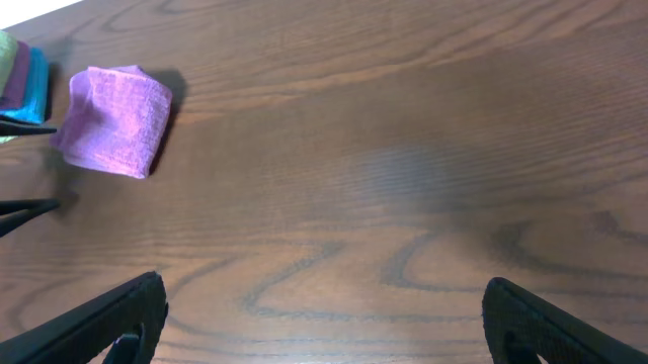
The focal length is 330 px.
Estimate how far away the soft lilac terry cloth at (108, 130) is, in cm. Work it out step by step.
Real size ≈ 13.8 cm
Opposite edges: (96, 169), (130, 66)
Size in pixels = sqrt((130 - 96)^2 + (169 - 66)^2) = 108 px
Depth = focal length * real size / size in pixels = 330 * 13.8 / 108 = 42.2 cm
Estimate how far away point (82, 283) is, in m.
0.37
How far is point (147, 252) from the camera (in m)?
0.36
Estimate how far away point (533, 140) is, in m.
0.29
